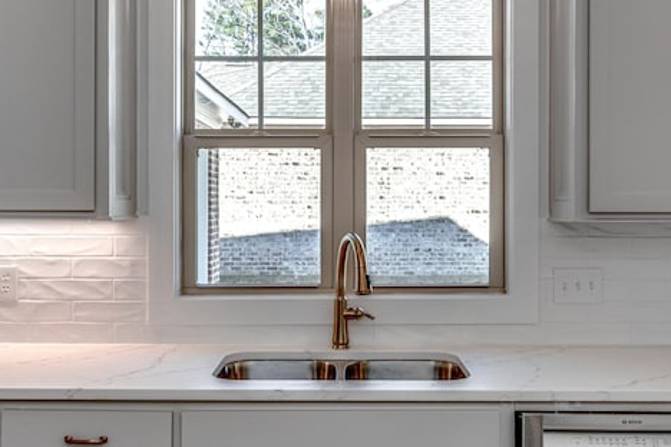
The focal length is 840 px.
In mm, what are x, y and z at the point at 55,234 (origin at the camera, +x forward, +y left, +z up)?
(2748, 914, -34)

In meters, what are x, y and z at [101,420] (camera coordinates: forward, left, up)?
(2.15, 0.59, -0.50)

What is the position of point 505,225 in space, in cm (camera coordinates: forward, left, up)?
(279, -57, -1)

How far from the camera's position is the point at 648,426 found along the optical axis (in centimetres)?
211

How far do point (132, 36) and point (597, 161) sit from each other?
1488 mm

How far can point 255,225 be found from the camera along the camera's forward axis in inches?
111

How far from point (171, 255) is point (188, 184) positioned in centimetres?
25

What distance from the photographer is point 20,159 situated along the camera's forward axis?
2.40 m

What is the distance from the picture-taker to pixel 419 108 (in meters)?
2.79

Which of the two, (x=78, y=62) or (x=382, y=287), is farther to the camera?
(x=382, y=287)

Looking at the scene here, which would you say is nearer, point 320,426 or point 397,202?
point 320,426

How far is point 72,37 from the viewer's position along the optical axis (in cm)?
239

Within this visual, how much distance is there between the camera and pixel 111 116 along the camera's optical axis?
243cm

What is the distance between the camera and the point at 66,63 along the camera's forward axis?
7.82 feet

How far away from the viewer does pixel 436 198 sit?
9.22 feet

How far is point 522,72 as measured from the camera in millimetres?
2660

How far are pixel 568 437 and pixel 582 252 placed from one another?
78 centimetres

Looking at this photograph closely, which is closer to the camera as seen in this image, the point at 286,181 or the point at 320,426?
the point at 320,426

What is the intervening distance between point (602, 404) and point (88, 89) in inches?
64.6

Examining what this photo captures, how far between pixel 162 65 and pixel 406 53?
0.80 metres

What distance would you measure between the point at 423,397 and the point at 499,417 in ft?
0.66
